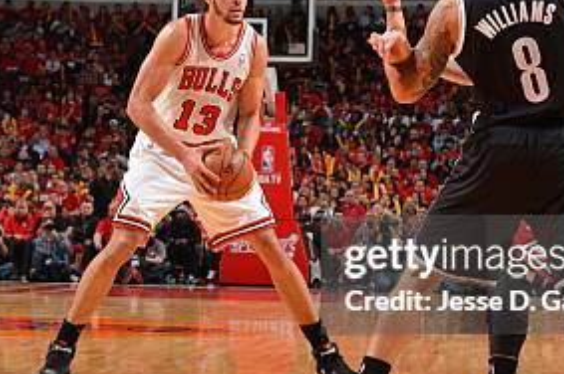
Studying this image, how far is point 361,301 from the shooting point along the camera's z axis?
15195 millimetres

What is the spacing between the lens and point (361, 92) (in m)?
29.8

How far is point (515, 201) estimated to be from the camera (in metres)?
4.91

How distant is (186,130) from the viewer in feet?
23.3

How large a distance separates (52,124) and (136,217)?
69.5 ft

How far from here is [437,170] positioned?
79.7ft

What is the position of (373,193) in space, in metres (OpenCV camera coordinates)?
(1.56, 0.12, 22.04)

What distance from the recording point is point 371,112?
92.2 ft

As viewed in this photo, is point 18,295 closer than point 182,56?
No

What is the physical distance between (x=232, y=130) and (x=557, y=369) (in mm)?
2582

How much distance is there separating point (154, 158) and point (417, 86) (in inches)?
91.9

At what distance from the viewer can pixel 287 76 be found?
30260 millimetres

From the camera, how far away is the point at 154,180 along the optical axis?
7026 mm

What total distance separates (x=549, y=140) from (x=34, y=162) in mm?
21182

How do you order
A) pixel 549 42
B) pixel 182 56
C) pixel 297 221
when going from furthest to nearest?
pixel 297 221
pixel 182 56
pixel 549 42

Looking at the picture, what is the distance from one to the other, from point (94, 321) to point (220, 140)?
4.66 meters

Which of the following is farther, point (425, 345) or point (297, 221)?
point (297, 221)

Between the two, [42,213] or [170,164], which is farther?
[42,213]

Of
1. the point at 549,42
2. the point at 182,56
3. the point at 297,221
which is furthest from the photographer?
the point at 297,221

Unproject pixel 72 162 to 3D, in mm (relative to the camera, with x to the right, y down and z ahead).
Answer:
(-4279, -507, 26131)

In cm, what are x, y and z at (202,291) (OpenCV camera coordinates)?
(-105, 138, 1695)

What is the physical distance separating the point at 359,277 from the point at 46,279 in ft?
16.6

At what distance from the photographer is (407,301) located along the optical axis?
16.5 ft
